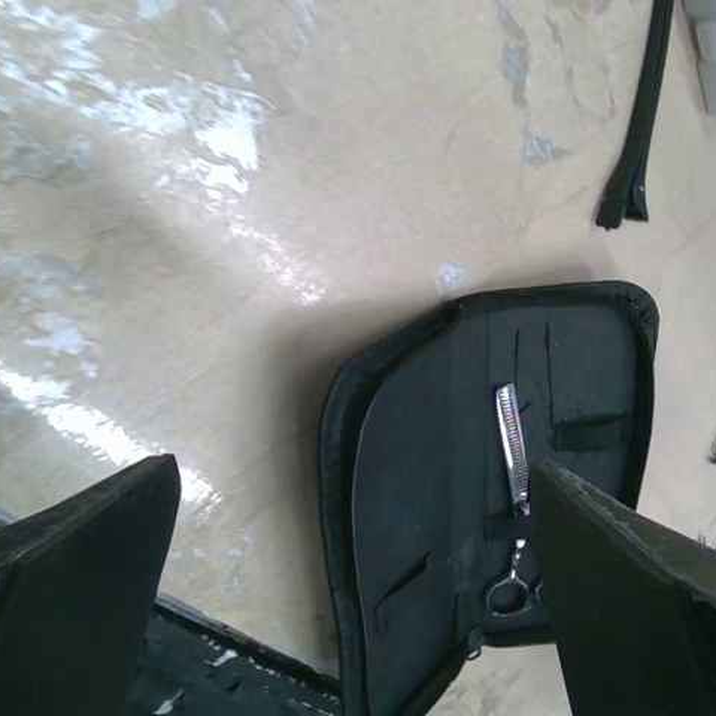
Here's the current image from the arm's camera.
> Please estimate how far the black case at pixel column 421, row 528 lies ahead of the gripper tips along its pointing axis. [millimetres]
Looks like 64 mm.
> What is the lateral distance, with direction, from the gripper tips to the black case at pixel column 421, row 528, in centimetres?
My estimate is 2.5 cm right.
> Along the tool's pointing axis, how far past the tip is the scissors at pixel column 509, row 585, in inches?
Roughly 2.5 in ahead of the tips.
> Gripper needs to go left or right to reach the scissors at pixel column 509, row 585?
Should be right.
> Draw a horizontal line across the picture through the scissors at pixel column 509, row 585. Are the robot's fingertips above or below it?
The robot's fingertips appear above the scissors at pixel column 509, row 585 in the picture.
